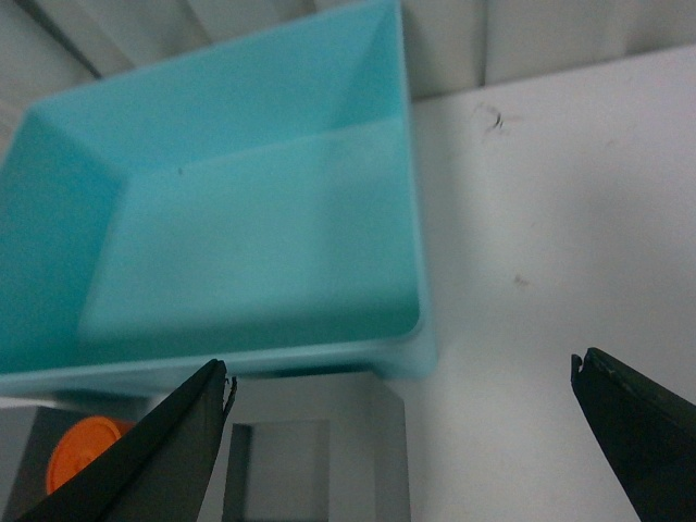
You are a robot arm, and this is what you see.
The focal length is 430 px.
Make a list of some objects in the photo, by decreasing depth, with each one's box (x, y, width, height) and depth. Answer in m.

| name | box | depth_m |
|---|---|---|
| teal plastic bin | [0, 1, 435, 393] | 0.372 |
| orange round object | [46, 417, 89, 78] | 0.225 |

